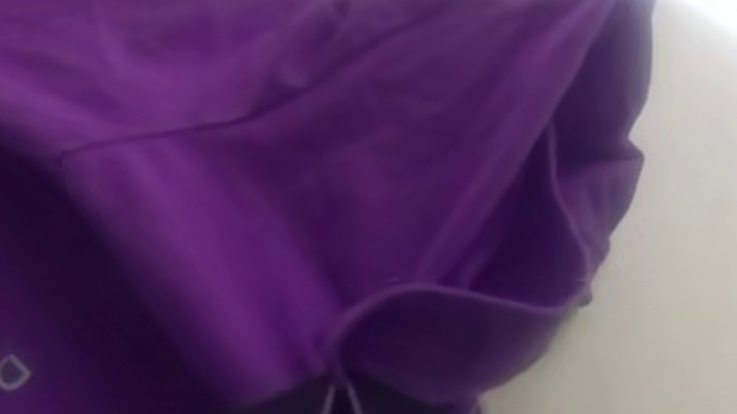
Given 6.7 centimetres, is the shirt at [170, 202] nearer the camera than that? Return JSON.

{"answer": false}

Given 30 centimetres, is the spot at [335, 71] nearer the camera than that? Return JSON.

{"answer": true}

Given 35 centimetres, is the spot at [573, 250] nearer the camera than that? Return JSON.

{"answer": true}

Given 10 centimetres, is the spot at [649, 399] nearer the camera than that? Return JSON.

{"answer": false}

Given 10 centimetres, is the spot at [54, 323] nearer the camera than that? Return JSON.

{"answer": false}

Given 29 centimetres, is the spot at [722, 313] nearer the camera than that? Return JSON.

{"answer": true}

